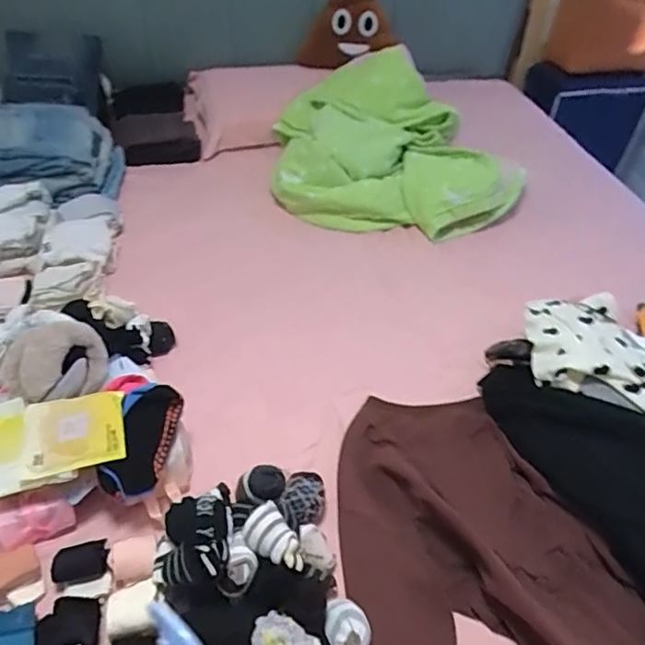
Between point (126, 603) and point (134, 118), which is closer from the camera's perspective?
point (126, 603)

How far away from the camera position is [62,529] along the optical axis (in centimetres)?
83.2

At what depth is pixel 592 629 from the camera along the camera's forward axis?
2.521 feet

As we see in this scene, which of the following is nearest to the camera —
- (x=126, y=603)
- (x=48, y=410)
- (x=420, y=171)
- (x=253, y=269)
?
(x=126, y=603)

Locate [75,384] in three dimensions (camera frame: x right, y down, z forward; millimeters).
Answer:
(-399, 100, 899)

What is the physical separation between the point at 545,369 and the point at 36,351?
0.831 m

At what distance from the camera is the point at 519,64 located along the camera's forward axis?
2.262 m

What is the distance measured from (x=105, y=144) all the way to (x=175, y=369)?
0.843 m

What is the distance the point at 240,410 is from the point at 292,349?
6.44 inches

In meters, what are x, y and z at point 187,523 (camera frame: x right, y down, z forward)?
(-0.180, 0.269, 0.743)

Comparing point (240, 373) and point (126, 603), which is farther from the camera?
point (240, 373)

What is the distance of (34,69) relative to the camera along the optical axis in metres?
1.657

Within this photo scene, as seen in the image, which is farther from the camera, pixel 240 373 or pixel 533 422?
pixel 240 373

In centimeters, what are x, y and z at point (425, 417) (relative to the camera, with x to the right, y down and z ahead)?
(18.5, 17.1, 100.1)

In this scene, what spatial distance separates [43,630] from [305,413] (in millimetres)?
503

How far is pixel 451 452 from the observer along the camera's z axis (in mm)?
945

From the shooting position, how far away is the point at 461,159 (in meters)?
1.383

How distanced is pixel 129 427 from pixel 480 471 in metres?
0.569

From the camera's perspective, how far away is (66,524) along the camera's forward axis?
83.1cm

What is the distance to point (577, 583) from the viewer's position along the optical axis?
31.75 inches

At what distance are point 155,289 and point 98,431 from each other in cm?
71.7

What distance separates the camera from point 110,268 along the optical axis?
1.307 metres

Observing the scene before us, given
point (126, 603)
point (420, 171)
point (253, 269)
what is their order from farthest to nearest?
1. point (253, 269)
2. point (420, 171)
3. point (126, 603)
